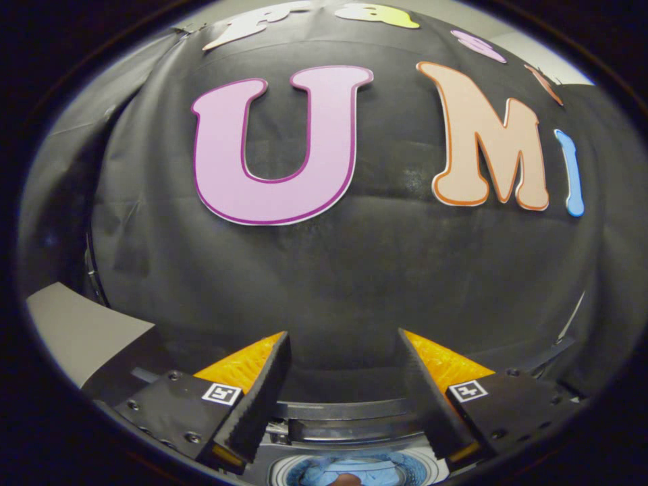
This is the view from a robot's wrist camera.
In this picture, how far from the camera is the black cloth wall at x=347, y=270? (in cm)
Roughly 27.9 centimetres from the viewpoint.
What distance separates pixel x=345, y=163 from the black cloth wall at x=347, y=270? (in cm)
Roughly 15.4 centimetres.
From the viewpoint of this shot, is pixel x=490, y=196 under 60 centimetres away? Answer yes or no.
Yes
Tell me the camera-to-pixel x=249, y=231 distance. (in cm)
Close to 28.3 centimetres.
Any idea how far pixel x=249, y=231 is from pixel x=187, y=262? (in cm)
They're about 12.8 centimetres apart.
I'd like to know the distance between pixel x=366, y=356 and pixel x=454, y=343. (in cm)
~15.6 centimetres
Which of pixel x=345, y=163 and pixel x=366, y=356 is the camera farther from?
Pixel x=366, y=356.
